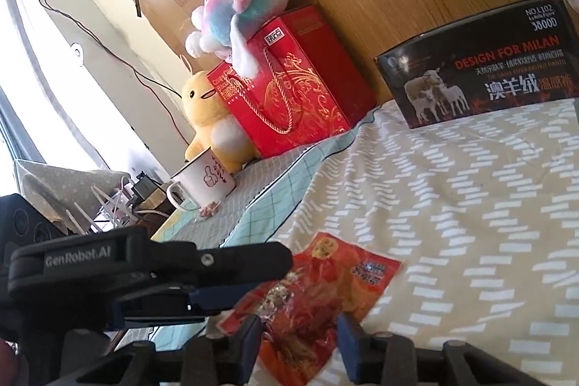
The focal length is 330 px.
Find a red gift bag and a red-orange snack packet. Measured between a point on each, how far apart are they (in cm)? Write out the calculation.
Red gift bag: pixel (308, 94), depth ~ 45.4 cm
Red-orange snack packet: pixel (333, 277), depth ~ 20.2 cm
Gap across the image ~ 23.7 cm
Depth gap = 45.4 - 20.2 = 25.2 cm
Total distance = sqrt(gap across the image**2 + depth gap**2) = sqrt(23.7**2 + 25.2**2) = 34.6 cm
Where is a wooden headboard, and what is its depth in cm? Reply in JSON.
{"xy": [375, 1], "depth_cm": 38.3}
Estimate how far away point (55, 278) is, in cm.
10.9
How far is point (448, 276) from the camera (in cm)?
14.7
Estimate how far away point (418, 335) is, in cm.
13.3
